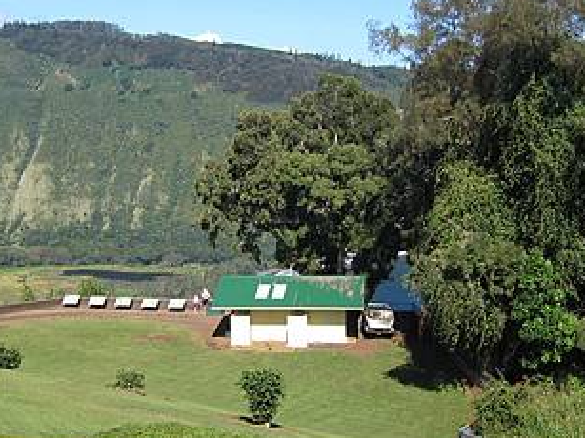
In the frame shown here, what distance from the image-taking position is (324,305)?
152 ft

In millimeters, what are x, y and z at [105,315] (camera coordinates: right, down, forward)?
(-10787, 5549, 53226)

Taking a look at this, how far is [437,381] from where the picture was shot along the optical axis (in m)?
40.4

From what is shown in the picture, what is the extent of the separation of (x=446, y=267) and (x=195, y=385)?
1181 cm

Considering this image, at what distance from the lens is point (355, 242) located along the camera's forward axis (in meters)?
52.2

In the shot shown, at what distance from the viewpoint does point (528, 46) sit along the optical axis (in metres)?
38.0

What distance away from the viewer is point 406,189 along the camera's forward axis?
49.6 metres

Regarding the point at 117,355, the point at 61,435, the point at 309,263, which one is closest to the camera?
the point at 61,435

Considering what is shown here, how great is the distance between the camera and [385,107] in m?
56.6

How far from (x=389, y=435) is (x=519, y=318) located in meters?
7.58

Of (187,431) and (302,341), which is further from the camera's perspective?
(302,341)

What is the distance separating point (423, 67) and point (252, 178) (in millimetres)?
15922

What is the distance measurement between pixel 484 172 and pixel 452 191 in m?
2.23

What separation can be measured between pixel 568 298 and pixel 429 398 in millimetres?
7191

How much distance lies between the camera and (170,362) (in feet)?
142

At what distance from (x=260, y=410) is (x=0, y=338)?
22366mm

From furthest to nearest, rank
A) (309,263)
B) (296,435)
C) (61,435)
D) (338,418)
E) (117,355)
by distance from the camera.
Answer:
(309,263), (117,355), (338,418), (296,435), (61,435)

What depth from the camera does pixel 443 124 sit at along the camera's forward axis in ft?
136

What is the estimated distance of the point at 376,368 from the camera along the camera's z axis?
139 feet

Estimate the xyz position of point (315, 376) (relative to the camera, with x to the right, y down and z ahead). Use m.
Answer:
(1.05, 7.04, 41.03)

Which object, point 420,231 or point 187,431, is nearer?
point 187,431

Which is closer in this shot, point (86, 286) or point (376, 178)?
point (376, 178)

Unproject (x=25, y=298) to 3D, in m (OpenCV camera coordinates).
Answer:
(-21.95, 6.48, 75.94)
